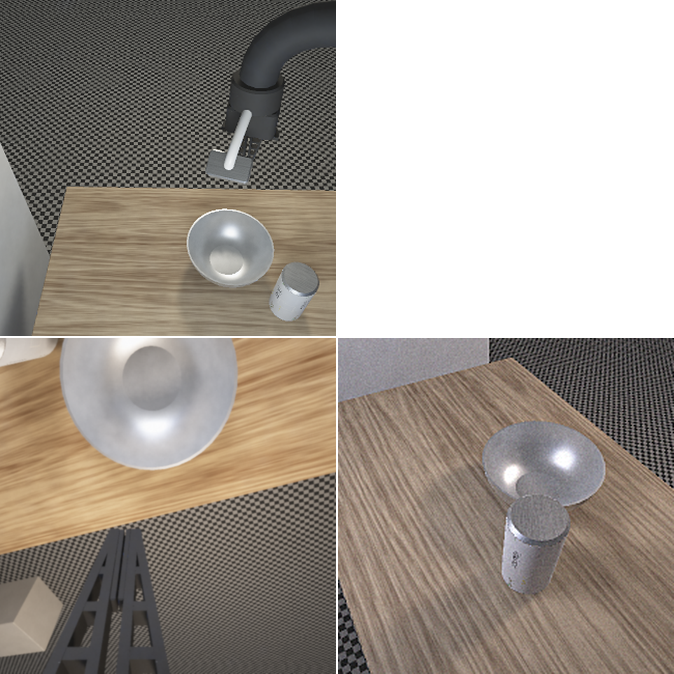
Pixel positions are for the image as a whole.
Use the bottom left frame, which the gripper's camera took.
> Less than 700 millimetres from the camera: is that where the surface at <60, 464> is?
Yes.
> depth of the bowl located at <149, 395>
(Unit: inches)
Roughly 12.7 inches.
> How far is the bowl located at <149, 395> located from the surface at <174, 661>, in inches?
Roughly 91.6 inches.
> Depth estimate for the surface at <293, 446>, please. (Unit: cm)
Roughly 36.3 centimetres.
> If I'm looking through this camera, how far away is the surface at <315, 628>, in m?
Roughly 1.829 metres.
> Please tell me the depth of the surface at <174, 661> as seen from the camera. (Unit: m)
Roughly 2.153 metres.
